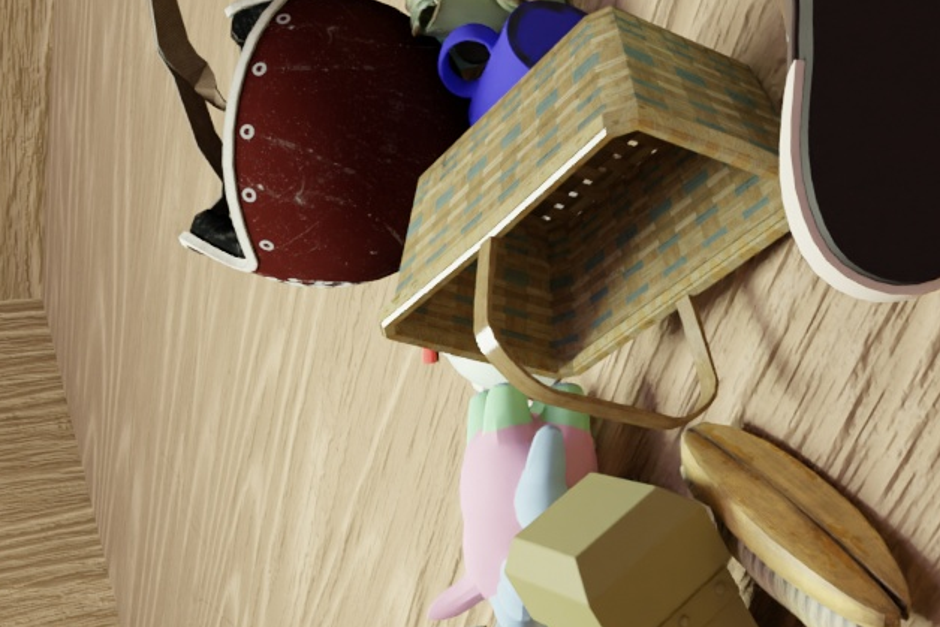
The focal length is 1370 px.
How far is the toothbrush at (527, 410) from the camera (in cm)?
105.3
